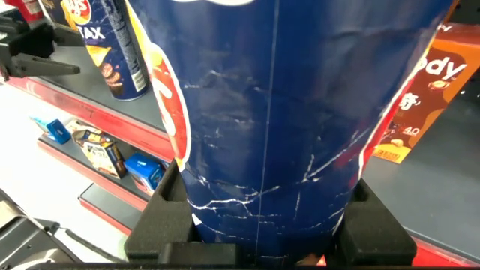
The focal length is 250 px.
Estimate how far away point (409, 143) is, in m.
0.300
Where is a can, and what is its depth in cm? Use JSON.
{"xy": [95, 15], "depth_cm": 32.7}
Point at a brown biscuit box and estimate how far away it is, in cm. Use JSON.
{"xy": [447, 67], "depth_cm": 22.1}
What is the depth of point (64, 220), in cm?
143.7
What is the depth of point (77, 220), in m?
1.441
